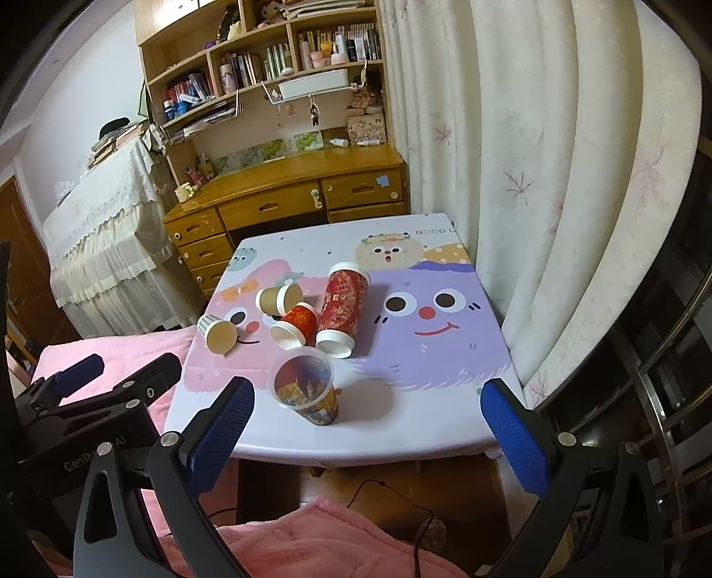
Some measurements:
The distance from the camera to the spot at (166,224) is 1052 mm.
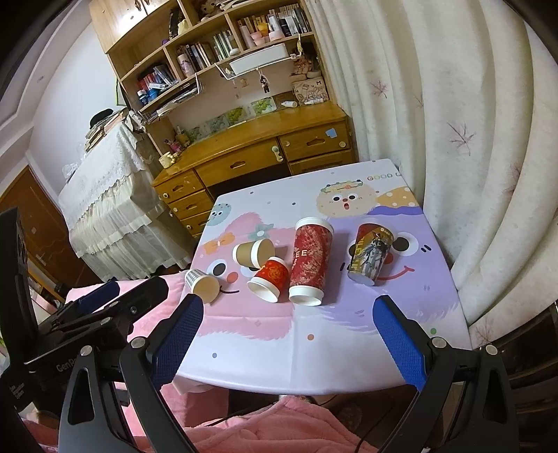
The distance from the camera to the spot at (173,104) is 932 mm.
